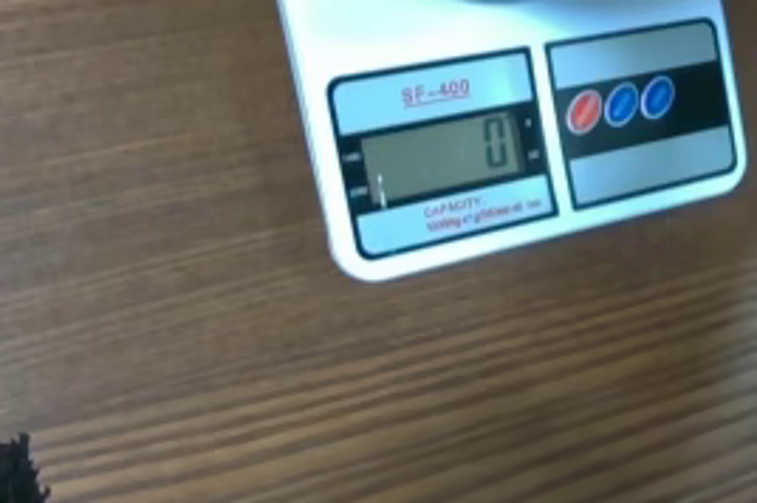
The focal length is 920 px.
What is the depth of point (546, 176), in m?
0.297
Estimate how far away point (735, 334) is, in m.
0.334
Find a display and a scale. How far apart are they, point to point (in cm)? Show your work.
Display: at (444, 156), depth ≈ 28.3 cm
Scale: at (521, 89), depth ≈ 29.3 cm
Gap across the image ≈ 3.2 cm
Depth gap = 29.3 − 28.3 = 1.0 cm
Straight-line distance = √(gap across the image² + depth gap²) = √(3.2² + 1.0²) = 3.4 cm
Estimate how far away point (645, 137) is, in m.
0.311
